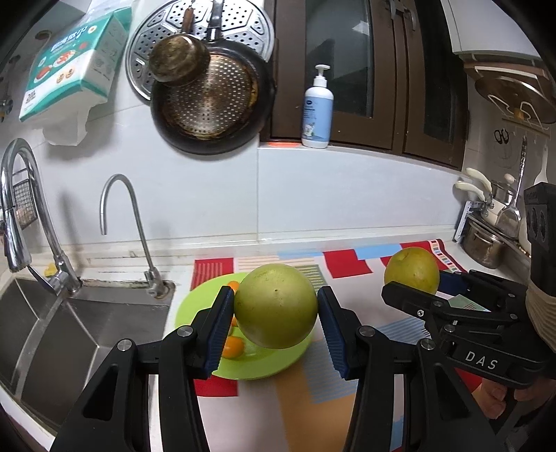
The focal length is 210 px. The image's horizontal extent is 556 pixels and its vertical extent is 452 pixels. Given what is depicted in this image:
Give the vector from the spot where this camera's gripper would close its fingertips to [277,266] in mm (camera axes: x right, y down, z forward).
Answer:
(1, -18, -15)

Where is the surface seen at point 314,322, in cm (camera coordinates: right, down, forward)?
(2.2, 4.8, 11.2)

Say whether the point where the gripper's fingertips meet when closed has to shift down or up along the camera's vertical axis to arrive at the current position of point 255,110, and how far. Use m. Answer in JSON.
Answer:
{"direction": "up", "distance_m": 0.248}

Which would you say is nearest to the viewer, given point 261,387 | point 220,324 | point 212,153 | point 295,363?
point 220,324

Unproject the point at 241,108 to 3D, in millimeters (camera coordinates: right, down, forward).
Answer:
(-57, -211, 304)

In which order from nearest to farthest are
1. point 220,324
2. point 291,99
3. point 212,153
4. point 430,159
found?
point 220,324
point 212,153
point 291,99
point 430,159

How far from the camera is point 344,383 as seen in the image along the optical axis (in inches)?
9.01

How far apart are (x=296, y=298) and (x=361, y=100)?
0.537 meters

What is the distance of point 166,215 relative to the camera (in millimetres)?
415

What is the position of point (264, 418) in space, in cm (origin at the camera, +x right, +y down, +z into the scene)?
(-1.3, 21.8, 18.7)

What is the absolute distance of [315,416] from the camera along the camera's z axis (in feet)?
0.618

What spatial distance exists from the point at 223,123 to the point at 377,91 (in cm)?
40.4

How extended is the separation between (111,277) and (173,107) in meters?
0.402

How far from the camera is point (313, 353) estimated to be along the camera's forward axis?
0.910ft

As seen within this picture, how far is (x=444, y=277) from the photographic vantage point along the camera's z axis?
0.141 m

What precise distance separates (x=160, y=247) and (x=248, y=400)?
370 mm

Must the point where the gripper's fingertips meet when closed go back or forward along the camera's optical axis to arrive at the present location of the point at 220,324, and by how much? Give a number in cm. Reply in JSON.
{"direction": "back", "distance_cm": 4.3}

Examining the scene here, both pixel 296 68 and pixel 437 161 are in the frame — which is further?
pixel 437 161

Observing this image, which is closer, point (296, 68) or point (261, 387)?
point (261, 387)

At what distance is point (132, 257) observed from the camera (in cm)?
42.7

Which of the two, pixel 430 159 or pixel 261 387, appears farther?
pixel 430 159

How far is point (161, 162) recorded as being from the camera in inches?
14.15

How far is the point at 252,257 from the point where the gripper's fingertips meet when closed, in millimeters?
346

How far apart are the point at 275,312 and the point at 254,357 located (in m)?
0.213

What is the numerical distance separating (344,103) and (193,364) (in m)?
0.557

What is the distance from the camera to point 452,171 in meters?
0.506

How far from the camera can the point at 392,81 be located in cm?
39.5
